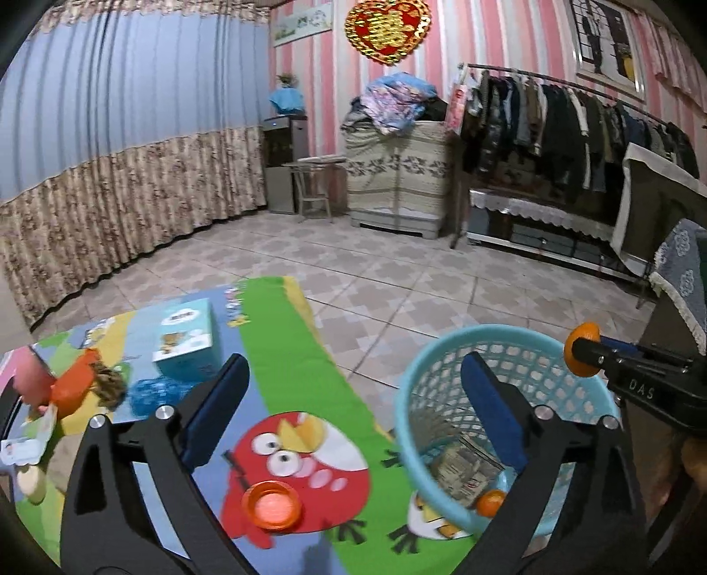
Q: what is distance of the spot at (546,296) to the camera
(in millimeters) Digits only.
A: 1234
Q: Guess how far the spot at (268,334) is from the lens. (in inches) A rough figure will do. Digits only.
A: 13
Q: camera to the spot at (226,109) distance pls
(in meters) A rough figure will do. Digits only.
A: 2.09
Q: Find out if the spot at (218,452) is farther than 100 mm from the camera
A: Yes
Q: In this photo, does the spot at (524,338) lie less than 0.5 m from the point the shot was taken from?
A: Yes
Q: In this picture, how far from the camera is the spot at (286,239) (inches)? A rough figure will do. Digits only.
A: 81
